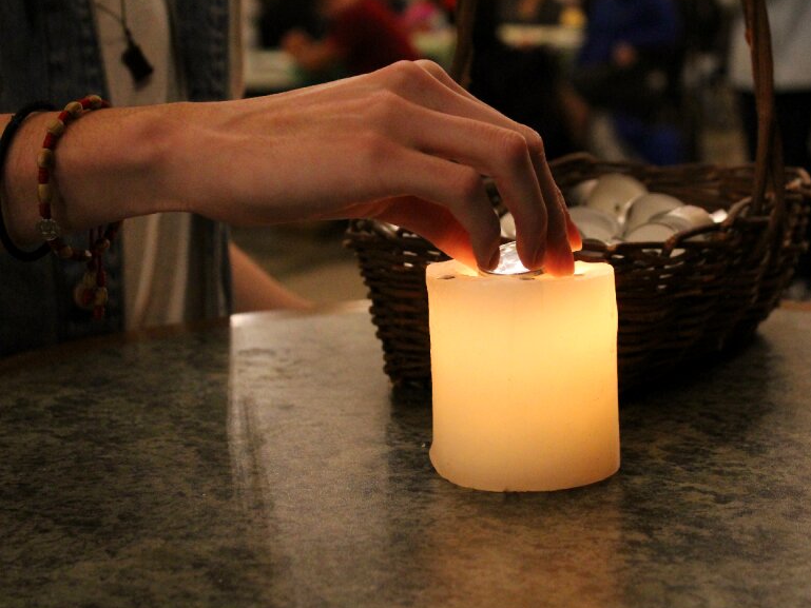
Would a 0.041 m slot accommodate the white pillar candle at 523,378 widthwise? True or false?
false

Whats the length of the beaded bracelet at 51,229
0.085 m

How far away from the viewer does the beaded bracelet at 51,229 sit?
0.651 m

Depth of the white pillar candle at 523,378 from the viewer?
0.622 m

